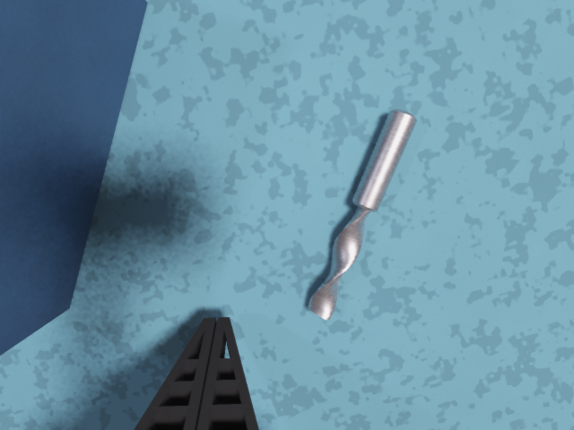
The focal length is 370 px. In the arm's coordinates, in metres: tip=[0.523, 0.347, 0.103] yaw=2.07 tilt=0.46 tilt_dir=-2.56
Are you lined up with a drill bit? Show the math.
Drill bit: pixel (366, 203)
Spot straight below the gripper: (224, 308)
Offset right in the picture ≈ 0.052 m
Offset up in the picture ≈ 0.041 m
Picture right, in the arm's axes = (cos(yaw), sin(yaw)) = (cos(2.07), sin(2.07)) = (-0.479, 0.878)
Picture up, in the arm's axes = (-sin(yaw), cos(yaw)) = (-0.878, -0.479)
Move = offset right × picture right + offset up × picture up = 0.052 × (-0.479, 0.878) + 0.041 × (-0.878, -0.479) = (-0.061, 0.026) m
Goal = tip + move = (0.523, 0.347) + (-0.061, 0.026) = (0.462, 0.373) m
Distance to move = √((-0.061)² + 0.026²) = 0.066 m
Lined up (within 0.02 m)? 0.066 ≥ 0.02, so no
